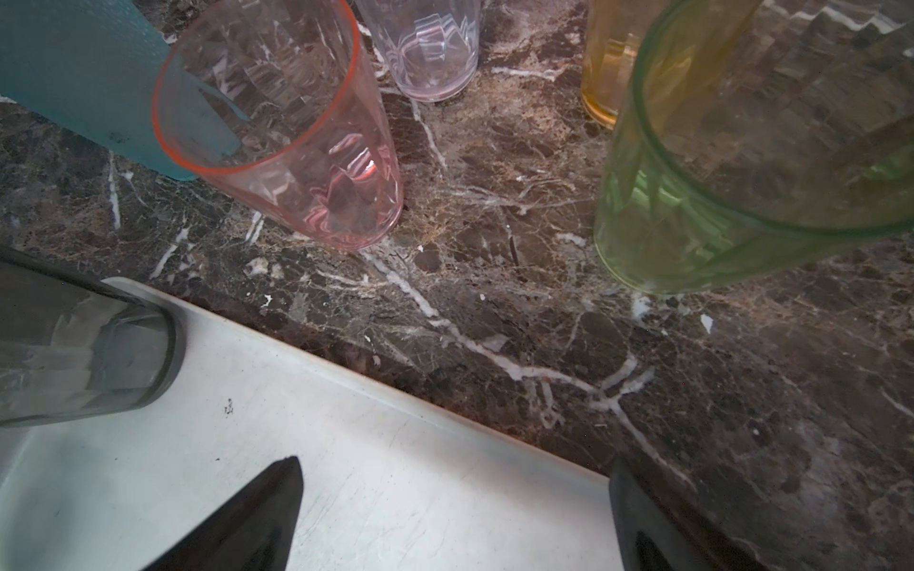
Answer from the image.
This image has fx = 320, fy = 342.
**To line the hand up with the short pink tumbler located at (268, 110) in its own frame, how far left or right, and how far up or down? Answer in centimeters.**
9.1 centimeters left / 9.3 centimeters up

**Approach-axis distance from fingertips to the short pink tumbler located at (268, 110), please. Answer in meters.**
0.123 meters

